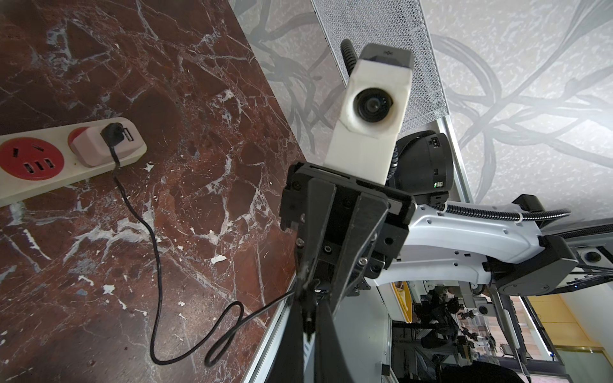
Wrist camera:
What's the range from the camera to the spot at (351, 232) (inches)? About 5.0 in
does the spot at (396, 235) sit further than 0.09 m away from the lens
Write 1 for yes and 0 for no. 1
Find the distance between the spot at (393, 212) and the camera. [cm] About 16.4 cm
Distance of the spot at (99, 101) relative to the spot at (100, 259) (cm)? About 17.8 cm
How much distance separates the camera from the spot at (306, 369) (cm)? About 45.1 cm
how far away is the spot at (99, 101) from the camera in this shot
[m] About 0.264 m
